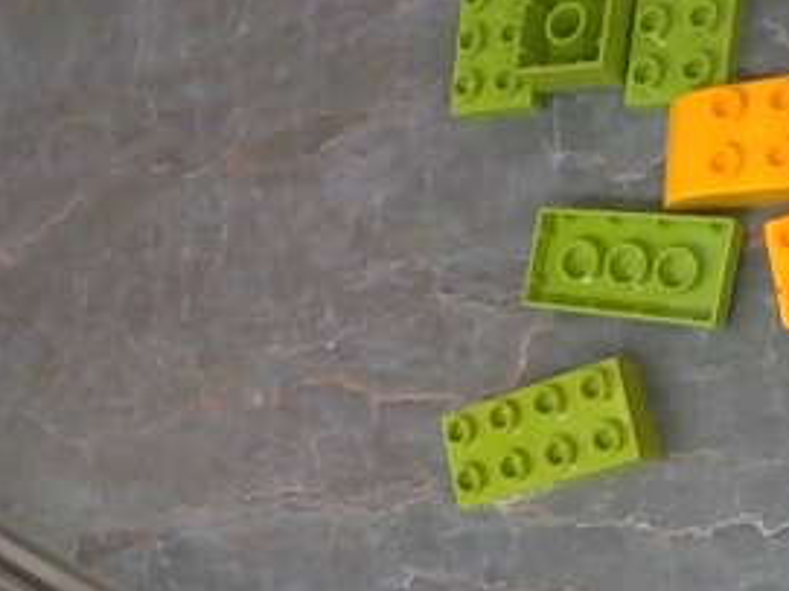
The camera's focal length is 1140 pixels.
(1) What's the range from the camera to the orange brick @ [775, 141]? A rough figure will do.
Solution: 312 mm
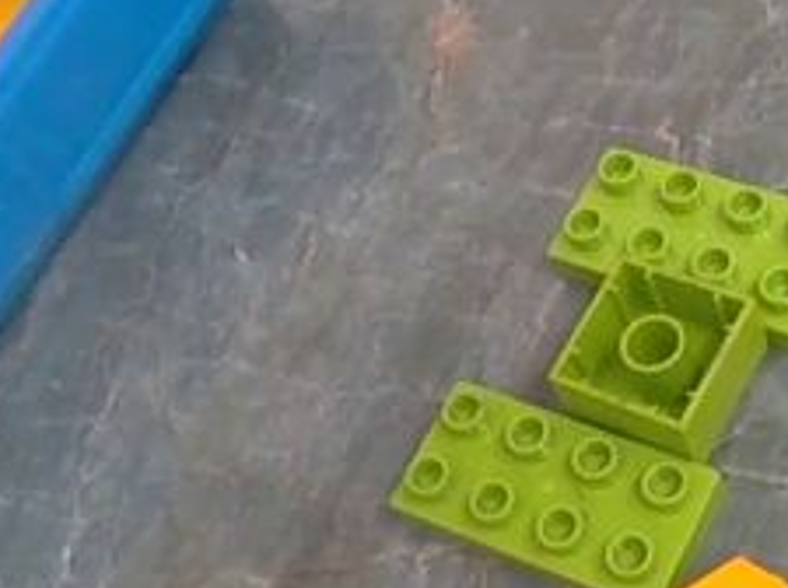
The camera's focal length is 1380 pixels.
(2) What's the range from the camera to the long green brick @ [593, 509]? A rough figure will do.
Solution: 276 mm
